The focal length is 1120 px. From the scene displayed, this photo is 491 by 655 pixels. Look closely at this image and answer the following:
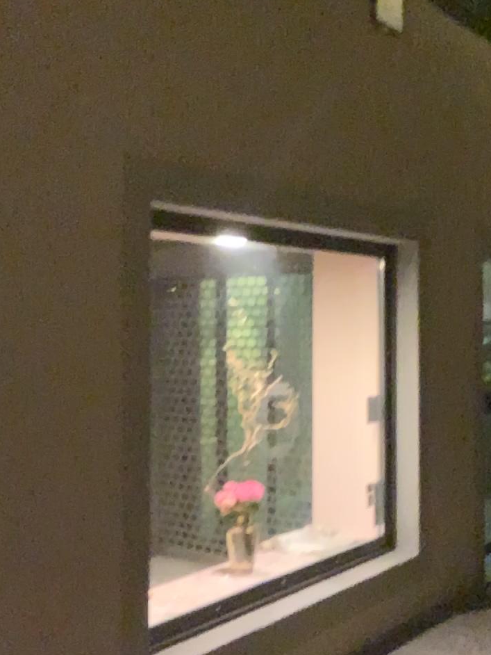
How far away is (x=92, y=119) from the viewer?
12.3 ft

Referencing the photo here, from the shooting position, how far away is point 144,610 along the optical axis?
163 inches

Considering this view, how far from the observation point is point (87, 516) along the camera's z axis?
3.74m

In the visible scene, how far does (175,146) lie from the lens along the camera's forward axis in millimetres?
4172

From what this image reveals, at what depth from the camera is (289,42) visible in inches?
192

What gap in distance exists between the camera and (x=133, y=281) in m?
3.88

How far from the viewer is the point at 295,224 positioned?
4.92 m
